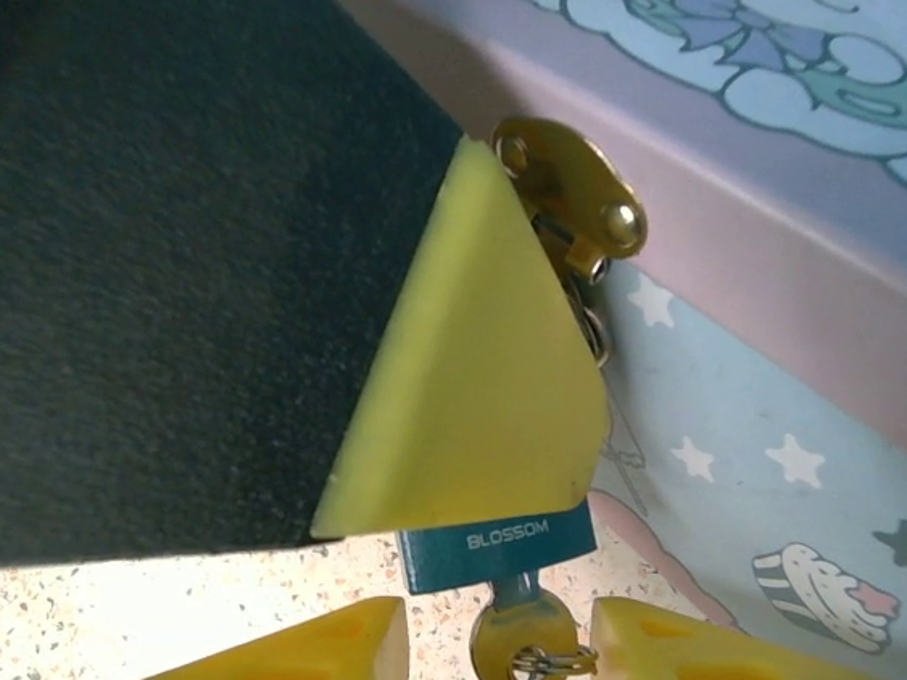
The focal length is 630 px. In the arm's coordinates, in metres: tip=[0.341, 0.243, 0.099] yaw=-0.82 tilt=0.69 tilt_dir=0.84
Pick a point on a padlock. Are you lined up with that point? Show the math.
Padlock: at (451, 556)
Spot straight below the gripper: (498, 627)
Offset right in the picture ≈ -0.004 m
Offset up in the picture ≈ 0.010 m
Picture right, in the arm's axes = (cos(yaw), sin(yaw)) = (cos(-0.82), sin(-0.82)) = (0.682, -0.731)
Picture up, in the arm's axes = (-sin(yaw), cos(yaw)) = (0.731, 0.682)
Move = offset right × picture right + offset up × picture up = -0.004 × (0.682, -0.731) + 0.010 × (0.731, 0.682) = (0.005, 0.010) m
New position = tip + move = (0.341, 0.243) + (0.005, 0.010) = (0.346, 0.253) m
Distance to move = √(0.005² + 0.010²) = 0.011 m
Lined up (within 0.02 m)? 0.011 < 0.02, so yes
